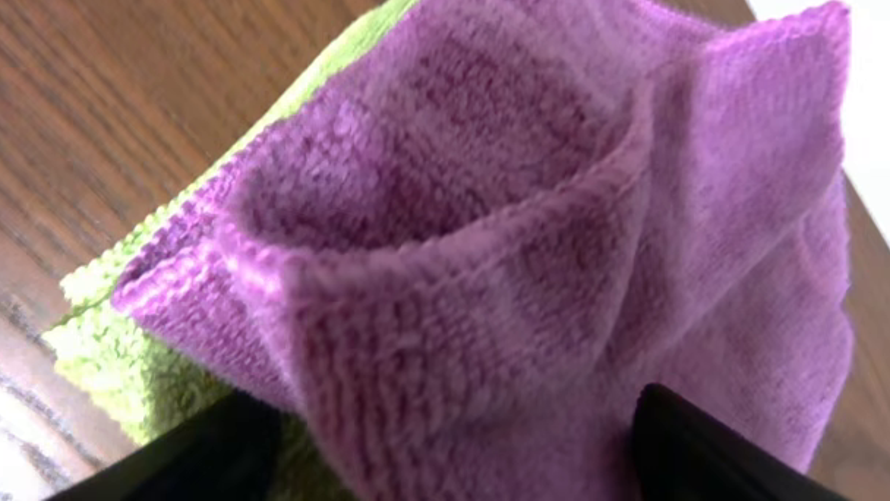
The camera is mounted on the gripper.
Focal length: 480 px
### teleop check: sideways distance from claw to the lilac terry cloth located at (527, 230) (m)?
Right by 0.013 m.

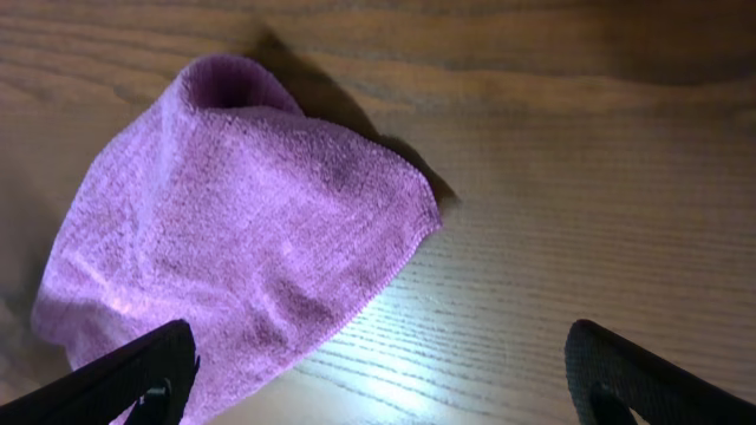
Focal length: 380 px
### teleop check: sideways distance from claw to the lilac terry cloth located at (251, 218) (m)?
Left by 0.069 m.

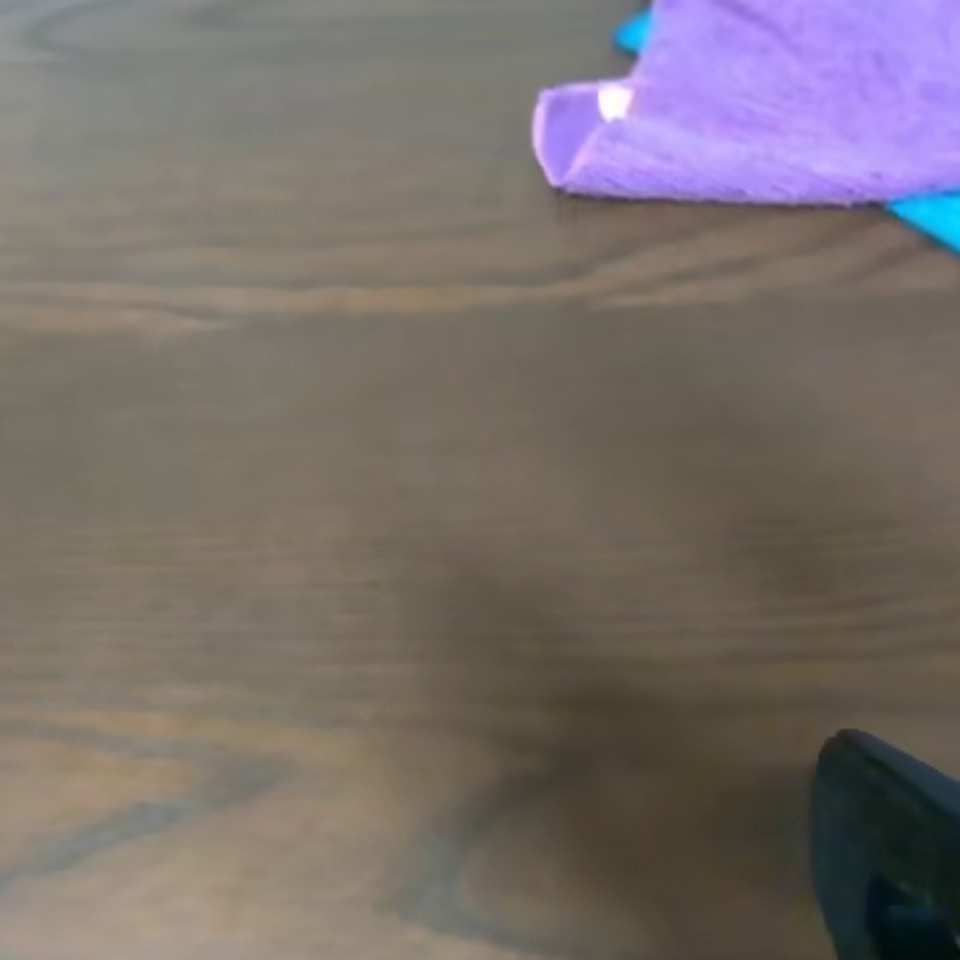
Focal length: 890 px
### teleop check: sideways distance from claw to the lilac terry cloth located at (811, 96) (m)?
Right by 0.178 m.

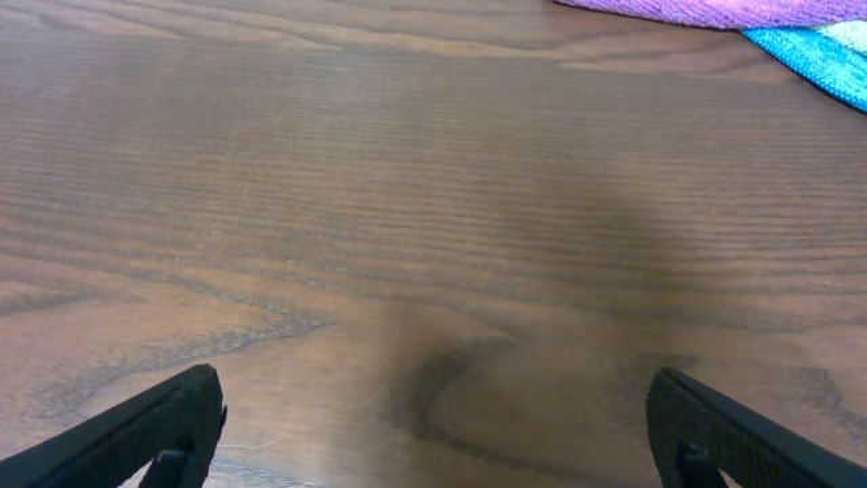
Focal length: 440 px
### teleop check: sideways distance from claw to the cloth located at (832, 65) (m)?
Right by 0.248 m.

